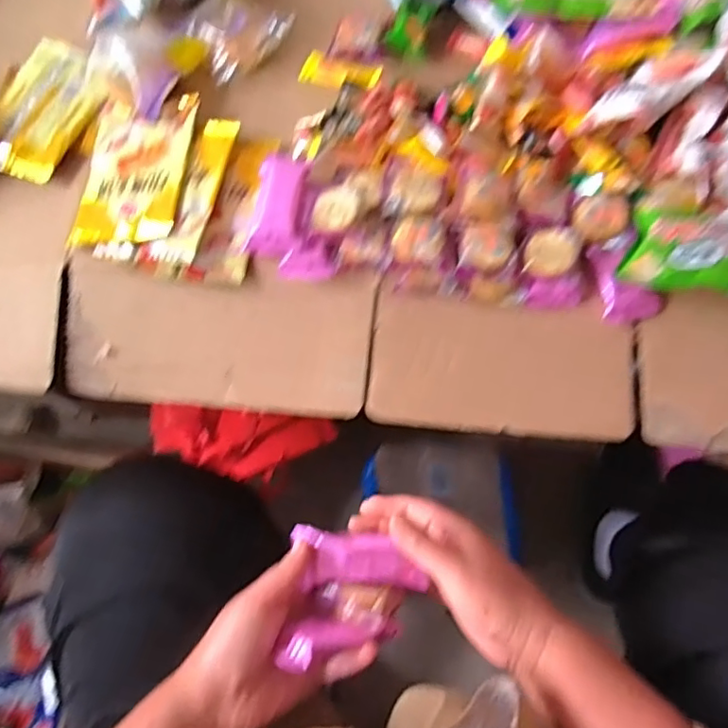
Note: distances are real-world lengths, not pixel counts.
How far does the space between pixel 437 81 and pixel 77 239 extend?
0.382 meters

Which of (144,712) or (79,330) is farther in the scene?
(79,330)

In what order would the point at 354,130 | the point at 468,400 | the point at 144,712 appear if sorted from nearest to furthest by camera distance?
the point at 144,712, the point at 468,400, the point at 354,130

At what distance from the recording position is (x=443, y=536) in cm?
41.2

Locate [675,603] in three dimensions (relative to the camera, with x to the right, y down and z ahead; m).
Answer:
(0.233, 0.179, 0.426)

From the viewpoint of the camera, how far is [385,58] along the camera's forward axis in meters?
0.572

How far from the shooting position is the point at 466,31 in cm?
59.0

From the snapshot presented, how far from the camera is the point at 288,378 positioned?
0.499m

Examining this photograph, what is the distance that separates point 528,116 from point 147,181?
1.185ft

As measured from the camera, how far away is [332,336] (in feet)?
1.636

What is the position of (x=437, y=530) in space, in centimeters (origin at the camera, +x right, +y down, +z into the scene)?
(5.4, 12.2, 41.6)

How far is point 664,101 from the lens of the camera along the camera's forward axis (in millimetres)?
494

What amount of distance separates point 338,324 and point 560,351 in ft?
0.633

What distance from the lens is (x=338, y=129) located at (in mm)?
532

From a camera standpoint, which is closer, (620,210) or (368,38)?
(620,210)

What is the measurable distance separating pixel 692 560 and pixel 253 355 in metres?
0.384

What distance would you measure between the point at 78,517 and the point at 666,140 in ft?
1.953

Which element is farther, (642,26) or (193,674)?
(642,26)

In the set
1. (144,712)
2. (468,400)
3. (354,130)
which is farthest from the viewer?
(354,130)

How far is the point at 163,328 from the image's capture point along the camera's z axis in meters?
0.511

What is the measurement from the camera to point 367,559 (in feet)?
1.394

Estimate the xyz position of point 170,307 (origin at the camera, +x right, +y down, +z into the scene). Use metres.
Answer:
(-0.173, -0.050, 0.510)
